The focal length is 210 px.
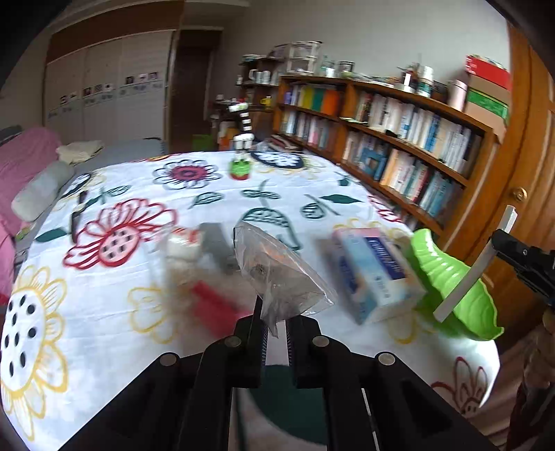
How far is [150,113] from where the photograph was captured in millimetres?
2426

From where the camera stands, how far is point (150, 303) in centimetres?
19.6

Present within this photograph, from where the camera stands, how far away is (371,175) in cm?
105.7

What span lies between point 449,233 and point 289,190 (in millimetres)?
761

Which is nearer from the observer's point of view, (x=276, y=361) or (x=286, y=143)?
(x=276, y=361)

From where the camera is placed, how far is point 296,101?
1.48 m

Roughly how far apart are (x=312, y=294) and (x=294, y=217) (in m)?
0.27

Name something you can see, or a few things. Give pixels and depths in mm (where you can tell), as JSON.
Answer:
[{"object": "tissue pack", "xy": [375, 274], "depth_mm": 220}, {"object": "clear plastic bag", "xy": [278, 274]}, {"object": "grey cloth", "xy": [217, 243], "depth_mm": 254}, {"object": "green leaf-shaped tray", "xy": [447, 278], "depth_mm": 309}, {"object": "flowered bedspread", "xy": [104, 312], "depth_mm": 169}]

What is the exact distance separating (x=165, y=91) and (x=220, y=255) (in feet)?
11.79

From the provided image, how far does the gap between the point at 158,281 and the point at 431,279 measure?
350 mm

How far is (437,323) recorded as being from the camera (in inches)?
9.34

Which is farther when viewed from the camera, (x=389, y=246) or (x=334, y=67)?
(x=334, y=67)

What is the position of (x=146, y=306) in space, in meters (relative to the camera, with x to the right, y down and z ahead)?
(-0.143, 0.067, 0.192)

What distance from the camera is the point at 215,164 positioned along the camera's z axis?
18.57 inches

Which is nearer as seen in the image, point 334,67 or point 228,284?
point 228,284

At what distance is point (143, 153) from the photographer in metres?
1.46

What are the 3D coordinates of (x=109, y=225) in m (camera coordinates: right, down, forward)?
(-0.273, -0.030, 0.263)

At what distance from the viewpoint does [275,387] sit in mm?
162
